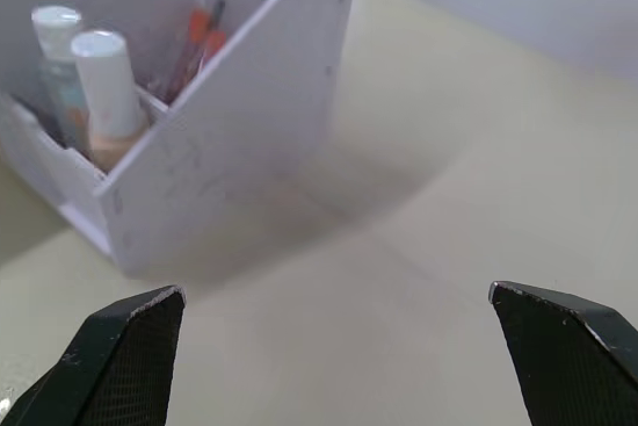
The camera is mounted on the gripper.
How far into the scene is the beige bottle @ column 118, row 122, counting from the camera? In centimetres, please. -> Close to 22.0 cm.
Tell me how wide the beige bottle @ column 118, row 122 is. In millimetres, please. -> It measures about 25 mm.
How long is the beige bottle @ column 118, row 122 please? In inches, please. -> 2.3 in, roughly.
